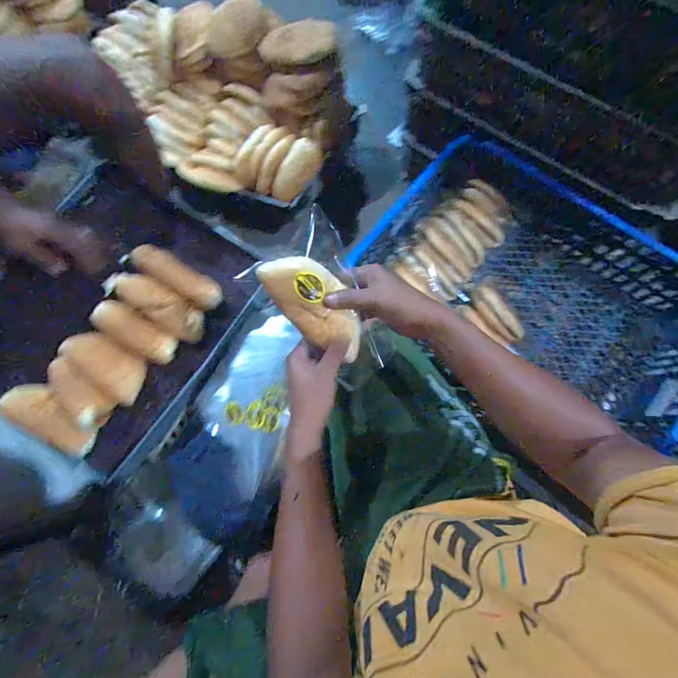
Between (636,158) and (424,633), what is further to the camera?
(636,158)

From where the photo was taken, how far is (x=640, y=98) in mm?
571

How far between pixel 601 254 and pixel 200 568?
98.3 centimetres

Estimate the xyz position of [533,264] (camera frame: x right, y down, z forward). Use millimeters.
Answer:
(441, -168, 771)

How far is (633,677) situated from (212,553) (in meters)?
0.59

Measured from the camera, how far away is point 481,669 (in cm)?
20.7

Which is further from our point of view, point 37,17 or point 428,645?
point 37,17

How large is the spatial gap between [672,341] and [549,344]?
0.21 meters

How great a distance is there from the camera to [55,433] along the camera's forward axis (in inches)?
22.13

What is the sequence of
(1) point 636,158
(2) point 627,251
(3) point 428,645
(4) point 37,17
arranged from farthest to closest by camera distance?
(4) point 37,17 → (2) point 627,251 → (1) point 636,158 → (3) point 428,645

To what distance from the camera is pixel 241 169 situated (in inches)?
32.17

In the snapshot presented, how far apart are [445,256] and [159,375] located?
606 millimetres

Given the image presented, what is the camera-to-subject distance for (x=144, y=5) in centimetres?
107.2

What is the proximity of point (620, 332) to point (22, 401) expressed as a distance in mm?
1127

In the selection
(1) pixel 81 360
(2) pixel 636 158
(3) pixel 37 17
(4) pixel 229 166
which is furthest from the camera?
(3) pixel 37 17

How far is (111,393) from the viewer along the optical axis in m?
0.56

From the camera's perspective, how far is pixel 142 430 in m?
0.58

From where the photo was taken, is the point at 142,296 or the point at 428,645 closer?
the point at 428,645

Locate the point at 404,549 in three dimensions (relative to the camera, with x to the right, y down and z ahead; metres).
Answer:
(0.071, 0.226, 0.367)

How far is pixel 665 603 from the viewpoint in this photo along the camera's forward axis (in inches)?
6.77

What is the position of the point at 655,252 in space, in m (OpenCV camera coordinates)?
(0.607, -0.166, 0.653)

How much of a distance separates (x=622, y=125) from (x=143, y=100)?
1.06 metres

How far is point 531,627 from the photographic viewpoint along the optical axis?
205 mm
